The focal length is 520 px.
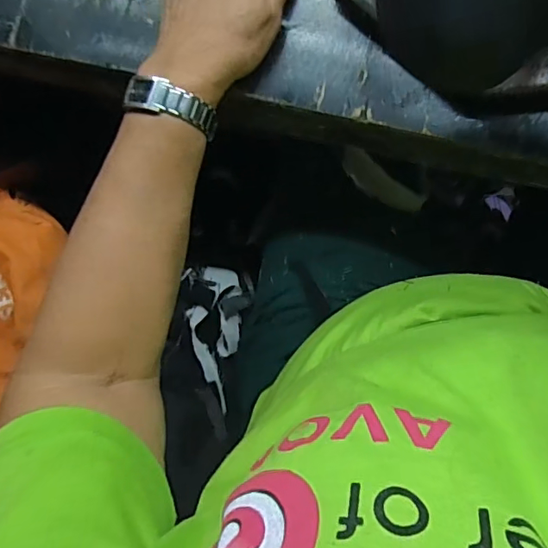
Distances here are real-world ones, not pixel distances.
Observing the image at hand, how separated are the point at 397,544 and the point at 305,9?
33.0 cm

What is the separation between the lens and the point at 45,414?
28.0 cm

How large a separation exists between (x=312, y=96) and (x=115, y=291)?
0.599 ft

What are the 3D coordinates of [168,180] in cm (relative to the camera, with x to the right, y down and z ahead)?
(-6.4, -6.0, 32.7)

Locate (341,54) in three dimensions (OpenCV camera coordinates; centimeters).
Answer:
(4.9, -15.7, 34.9)

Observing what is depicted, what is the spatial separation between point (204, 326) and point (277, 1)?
359 mm

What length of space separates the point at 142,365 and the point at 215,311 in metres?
0.24

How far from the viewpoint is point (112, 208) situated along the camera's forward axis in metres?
0.32

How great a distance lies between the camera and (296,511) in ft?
0.70

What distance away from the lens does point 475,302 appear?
1.194 ft

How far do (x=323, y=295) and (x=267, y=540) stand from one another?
0.26m

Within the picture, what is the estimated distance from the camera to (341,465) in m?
0.22

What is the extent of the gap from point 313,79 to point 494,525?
28.3 centimetres

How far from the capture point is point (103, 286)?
0.32 metres

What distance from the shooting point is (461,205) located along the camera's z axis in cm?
101.7

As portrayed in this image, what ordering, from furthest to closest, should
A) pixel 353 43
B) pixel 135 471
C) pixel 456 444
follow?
pixel 353 43 > pixel 135 471 > pixel 456 444

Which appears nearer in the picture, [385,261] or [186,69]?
[186,69]

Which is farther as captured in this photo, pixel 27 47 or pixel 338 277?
pixel 338 277

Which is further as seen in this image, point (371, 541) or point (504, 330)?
point (504, 330)

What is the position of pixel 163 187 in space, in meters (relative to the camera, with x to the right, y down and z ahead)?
(-0.067, -0.055, 0.326)

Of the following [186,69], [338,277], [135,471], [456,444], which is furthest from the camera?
[338,277]

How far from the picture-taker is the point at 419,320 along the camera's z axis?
362 mm

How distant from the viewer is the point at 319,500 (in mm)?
211
